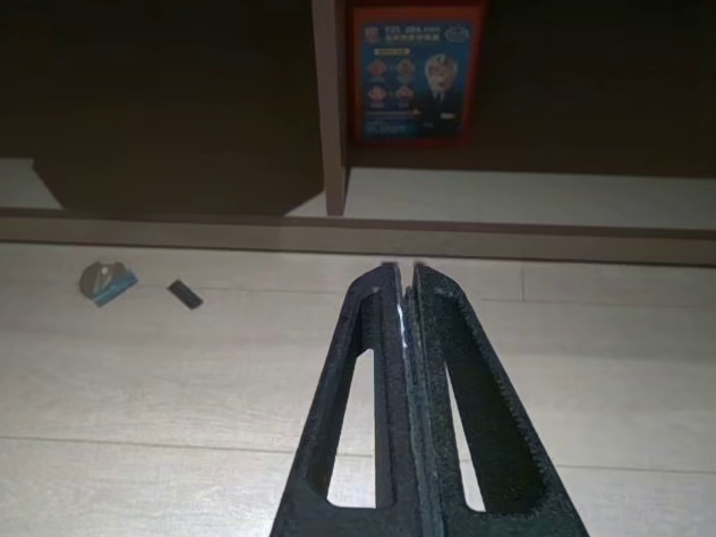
- The point at (43, 503) is it farther from camera than the point at (122, 6)? (yes/no)
- No
- The point at (36, 335) is how far from the camera? A rough figure will do.
- 82 cm
- From the camera, how far is the point at (390, 128)? A rough figure will do.
- 85 cm
